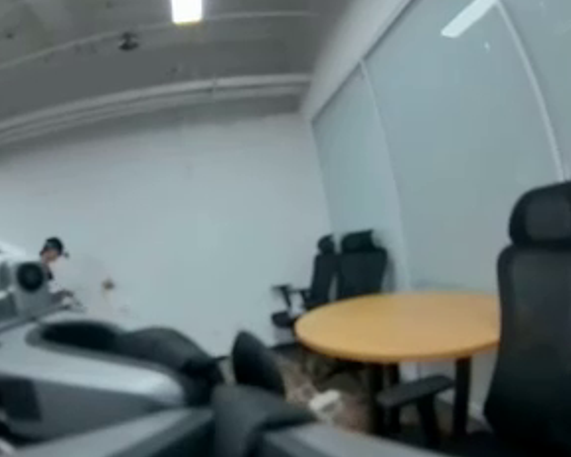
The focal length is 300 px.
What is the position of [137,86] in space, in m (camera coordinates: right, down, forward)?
(-1.390, -1.450, 2.594)

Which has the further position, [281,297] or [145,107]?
[281,297]

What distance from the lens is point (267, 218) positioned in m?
2.908

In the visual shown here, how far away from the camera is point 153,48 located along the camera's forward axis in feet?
8.537

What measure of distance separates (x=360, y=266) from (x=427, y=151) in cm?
93.4

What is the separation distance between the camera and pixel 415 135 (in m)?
1.709

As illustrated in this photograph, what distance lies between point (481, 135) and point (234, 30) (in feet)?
8.119

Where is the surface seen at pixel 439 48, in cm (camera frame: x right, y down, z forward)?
(81.3, -92.1, 141.1)

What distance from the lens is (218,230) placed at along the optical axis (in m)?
2.780

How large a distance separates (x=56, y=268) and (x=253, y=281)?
6.477 ft

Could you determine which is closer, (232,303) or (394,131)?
(394,131)

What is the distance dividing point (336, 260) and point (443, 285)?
105.3cm

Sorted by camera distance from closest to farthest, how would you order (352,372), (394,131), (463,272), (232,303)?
(463,272) < (394,131) < (352,372) < (232,303)

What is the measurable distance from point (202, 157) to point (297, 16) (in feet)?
5.548

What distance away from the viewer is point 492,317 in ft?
3.084

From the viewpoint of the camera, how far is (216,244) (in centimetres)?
276.3

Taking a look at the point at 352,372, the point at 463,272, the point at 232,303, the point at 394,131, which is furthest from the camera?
the point at 232,303

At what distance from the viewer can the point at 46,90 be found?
92.50 inches

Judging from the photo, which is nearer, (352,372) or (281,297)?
(352,372)

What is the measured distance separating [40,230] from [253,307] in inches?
90.15

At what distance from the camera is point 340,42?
2187 millimetres

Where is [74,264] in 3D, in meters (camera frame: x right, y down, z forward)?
(-2.009, 0.303, 2.379)

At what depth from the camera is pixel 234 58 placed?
9.436 ft
